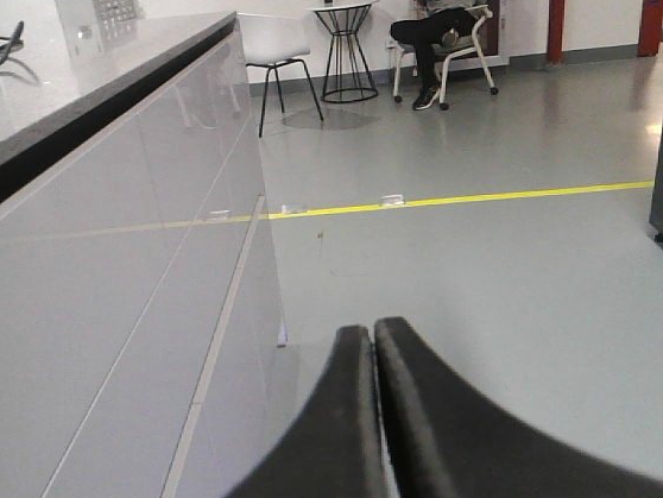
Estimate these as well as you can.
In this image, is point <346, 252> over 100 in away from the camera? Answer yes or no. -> No
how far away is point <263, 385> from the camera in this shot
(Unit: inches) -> About 49.5 in
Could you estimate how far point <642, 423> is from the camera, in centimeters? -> About 129.3 cm
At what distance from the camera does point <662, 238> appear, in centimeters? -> About 200.3 cm
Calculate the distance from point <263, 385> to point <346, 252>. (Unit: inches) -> About 37.9 in
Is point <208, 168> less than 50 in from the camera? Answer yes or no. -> Yes
